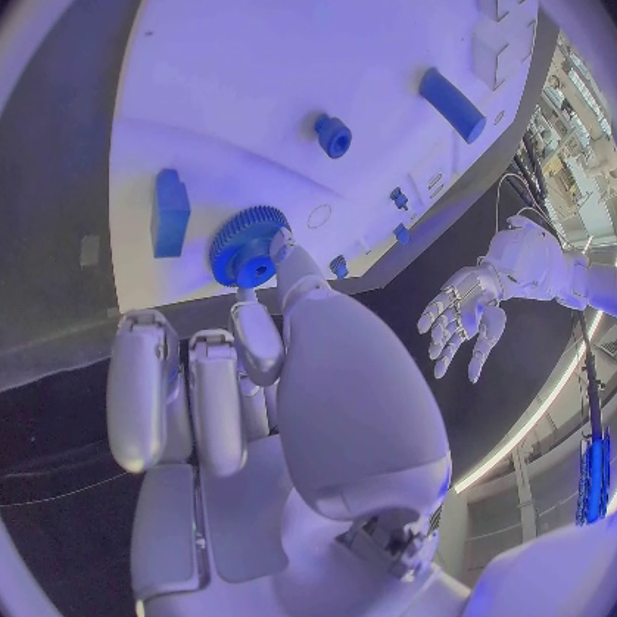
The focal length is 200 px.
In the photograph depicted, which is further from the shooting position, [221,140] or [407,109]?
[407,109]

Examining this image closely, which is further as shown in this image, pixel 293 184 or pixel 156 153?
pixel 293 184

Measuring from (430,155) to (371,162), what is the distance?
89 mm

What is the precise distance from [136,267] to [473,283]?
42.2 centimetres

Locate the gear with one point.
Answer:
[246,246]

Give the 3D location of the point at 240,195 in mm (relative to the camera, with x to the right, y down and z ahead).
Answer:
(-42, -57, 113)

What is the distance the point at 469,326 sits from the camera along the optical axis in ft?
0.904

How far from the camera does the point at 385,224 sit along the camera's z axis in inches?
10.58

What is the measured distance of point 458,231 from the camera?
0.596m

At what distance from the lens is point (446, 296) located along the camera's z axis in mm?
280

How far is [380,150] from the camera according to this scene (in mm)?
136

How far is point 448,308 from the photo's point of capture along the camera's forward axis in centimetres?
28.1

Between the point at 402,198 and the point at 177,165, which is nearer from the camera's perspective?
the point at 177,165

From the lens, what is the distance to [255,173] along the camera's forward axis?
105 millimetres

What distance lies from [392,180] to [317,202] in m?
0.091

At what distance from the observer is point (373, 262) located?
403mm

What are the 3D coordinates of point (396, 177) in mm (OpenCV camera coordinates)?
(93, -110, 180)

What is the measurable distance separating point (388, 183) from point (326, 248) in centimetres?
9.2
